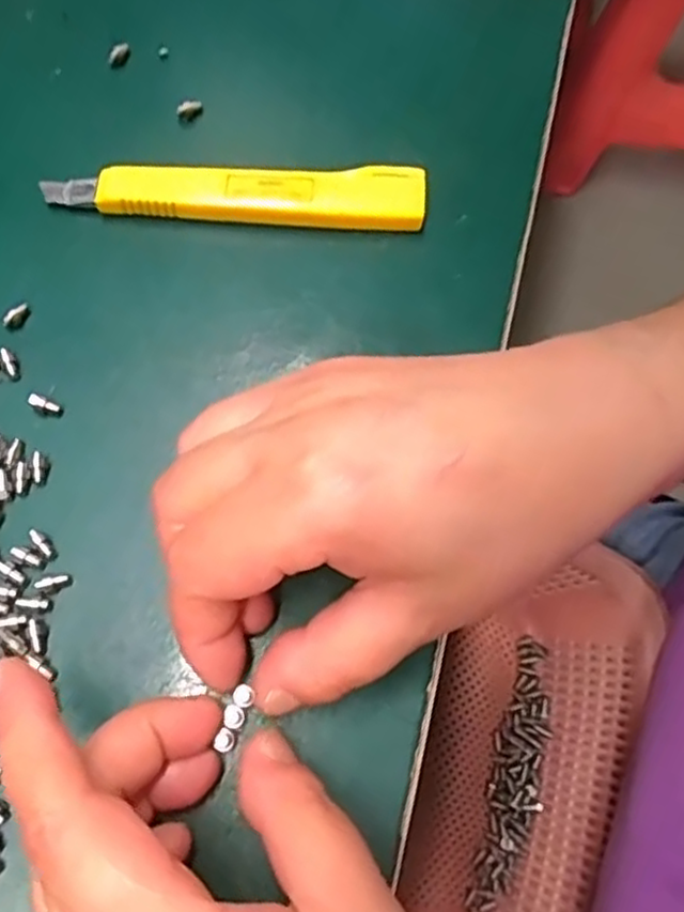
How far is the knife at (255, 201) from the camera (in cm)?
26.1
